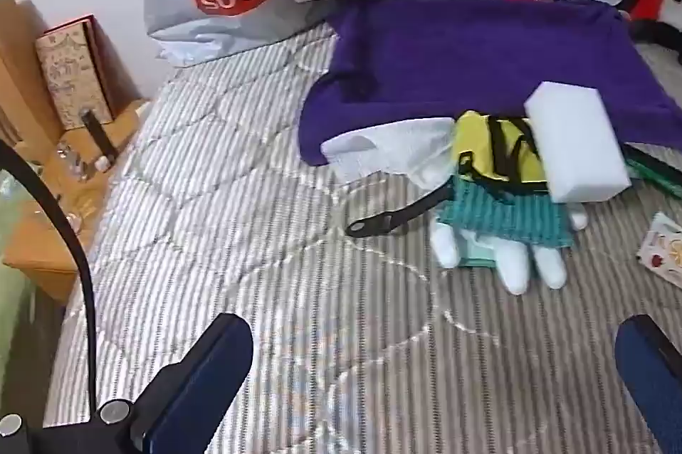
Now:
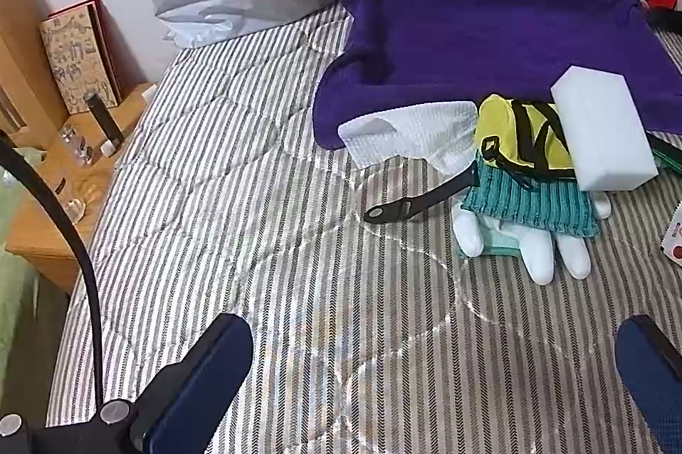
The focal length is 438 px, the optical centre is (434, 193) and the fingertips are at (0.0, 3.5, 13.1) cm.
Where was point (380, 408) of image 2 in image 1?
[361, 414]
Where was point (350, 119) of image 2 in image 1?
[334, 137]
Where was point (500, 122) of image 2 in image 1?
[476, 137]
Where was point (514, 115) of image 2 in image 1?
[489, 130]
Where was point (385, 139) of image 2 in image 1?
[367, 155]
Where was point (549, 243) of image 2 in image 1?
[525, 254]
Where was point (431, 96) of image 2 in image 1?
[413, 113]
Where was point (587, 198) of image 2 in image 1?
[562, 209]
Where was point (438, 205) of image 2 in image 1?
[418, 219]
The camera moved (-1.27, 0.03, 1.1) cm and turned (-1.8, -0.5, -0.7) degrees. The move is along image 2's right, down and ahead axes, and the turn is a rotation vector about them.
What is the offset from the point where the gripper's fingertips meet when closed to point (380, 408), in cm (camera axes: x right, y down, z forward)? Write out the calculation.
Same point in image 1: (361, 414)
Lens distortion: too large to triangulate
Depth ≈ 24.4 cm
Right of the camera ≈ -3.3 cm
Down from the camera ≈ 13.2 cm
From the fingertips = (right, down, depth) − fingertips = (-3.3, 13.2, 24.4) − (0.0, 3.5, 13.1) = (-3.3, 9.7, 11.3) cm
If I closed now, would that point be between the fingertips? no
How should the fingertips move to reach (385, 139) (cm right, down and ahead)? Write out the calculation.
Same point in image 1: (367, 155)
Lens distortion: small
Without the rotation = (367, 155) rotated by (1.8, 0.5, 0.7) degrees = (371, 140)
Parallax in x = 371 − 385 = -14 px
Pixels from centre = 371 − 434 = -63 px
Depth = (focal length × move right − pixels from centre × move ahead) / parallax = (438 × (-1.27) − (-63) × 1.1) / (-14) = (-556.26 − (-69.3)) / (-14) = -486.96 / (-14) = 34.8 cm
Right of the camera = (x − centre x) × depth / focal length = (385 − 434) × 34.8 / 438 = -3.9 cm
Down from the camera = (y − centre y) × depth / focal length = (139 − 193) × 34.8 / 438 = -4.3 cm
From the fingertips = (right, down, depth) − fingertips = (-3.9, -4.3, 34.8) − (0.0, 3.5, 13.1) = (-3.9, -7.8, 21.7) cm
If I closed now, would that point be between the fingertips? no
